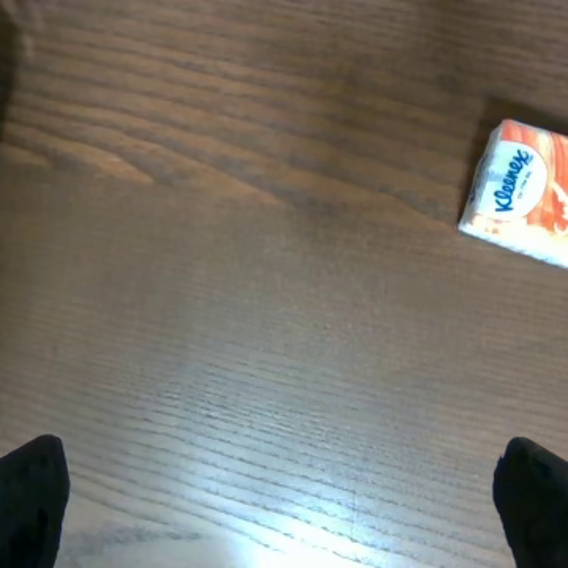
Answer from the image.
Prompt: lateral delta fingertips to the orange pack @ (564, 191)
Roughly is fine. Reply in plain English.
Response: Centering the tool tip on the orange pack @ (564, 191) calls for a sideways translation of 13 centimeters right.

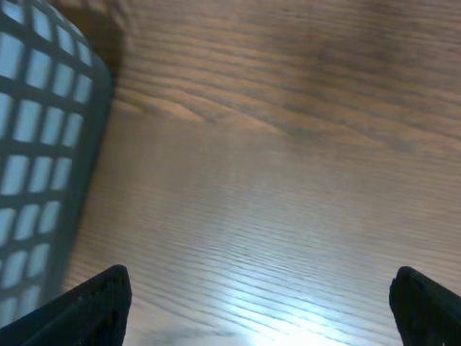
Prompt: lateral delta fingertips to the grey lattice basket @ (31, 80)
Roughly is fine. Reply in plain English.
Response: Centering the tool tip on the grey lattice basket @ (31, 80) calls for a sideways translation of 14 centimeters left.

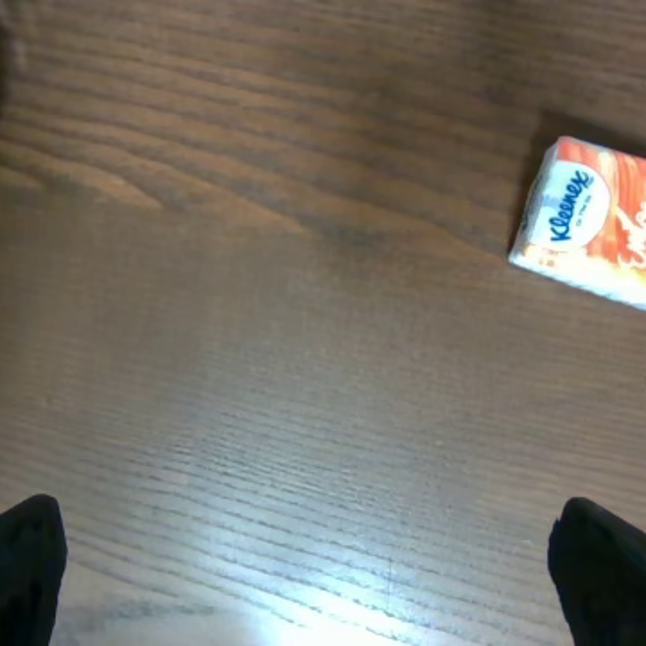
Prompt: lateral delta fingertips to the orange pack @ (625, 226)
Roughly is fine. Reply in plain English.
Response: Centering the tool tip on the orange pack @ (625, 226) calls for a sideways translation of 13 centimeters right.

